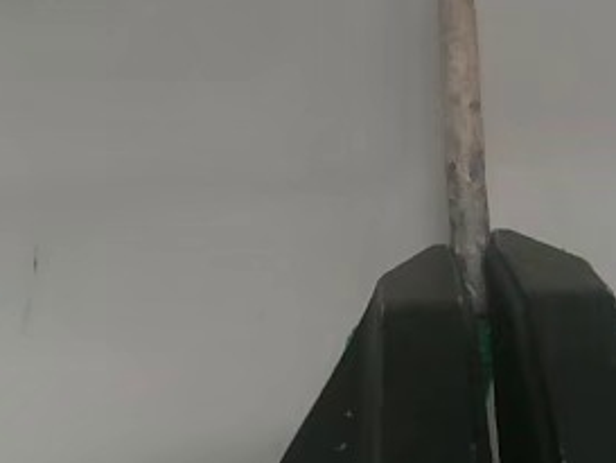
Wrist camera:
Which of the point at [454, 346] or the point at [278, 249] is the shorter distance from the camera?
point at [454, 346]
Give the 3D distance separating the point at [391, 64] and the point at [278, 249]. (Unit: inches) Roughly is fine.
1
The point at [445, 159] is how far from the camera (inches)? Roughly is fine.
4
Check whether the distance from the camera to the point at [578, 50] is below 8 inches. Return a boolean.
true
